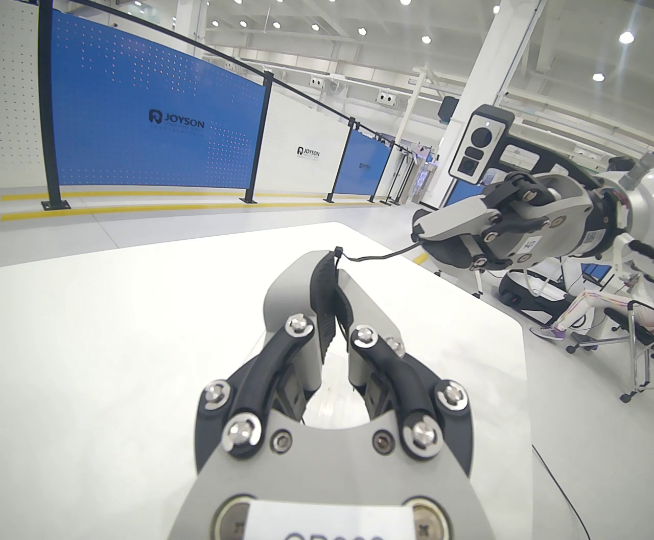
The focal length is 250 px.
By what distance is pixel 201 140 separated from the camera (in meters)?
1.83

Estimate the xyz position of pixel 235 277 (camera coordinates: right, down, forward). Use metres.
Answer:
(-0.154, 0.011, 0.393)

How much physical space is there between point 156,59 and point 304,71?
4.42 m

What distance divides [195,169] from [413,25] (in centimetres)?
428.0

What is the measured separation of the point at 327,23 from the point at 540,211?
20.656 feet

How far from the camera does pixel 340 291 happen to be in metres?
0.11

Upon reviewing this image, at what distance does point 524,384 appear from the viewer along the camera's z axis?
1.204ft

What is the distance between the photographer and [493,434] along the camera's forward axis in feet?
0.91

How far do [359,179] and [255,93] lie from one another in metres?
2.16

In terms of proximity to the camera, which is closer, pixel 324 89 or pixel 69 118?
pixel 69 118

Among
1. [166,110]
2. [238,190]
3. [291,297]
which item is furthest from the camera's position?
[238,190]

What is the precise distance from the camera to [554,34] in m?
2.64

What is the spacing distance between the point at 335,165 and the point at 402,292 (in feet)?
10.28

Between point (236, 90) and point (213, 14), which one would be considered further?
point (213, 14)

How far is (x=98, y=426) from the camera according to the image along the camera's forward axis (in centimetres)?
17.4

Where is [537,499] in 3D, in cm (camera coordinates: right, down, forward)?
(79.9, 88.5, 82.6)

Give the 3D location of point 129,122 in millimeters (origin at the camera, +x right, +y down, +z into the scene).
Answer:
(-1260, -922, 1438)

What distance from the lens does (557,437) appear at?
1.11 m

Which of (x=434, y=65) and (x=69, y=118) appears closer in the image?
(x=69, y=118)

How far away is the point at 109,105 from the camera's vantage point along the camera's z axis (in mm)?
1313

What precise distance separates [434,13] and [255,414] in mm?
5159

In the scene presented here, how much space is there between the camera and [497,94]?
2554 millimetres

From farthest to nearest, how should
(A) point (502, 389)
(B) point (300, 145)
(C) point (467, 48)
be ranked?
(C) point (467, 48)
(B) point (300, 145)
(A) point (502, 389)
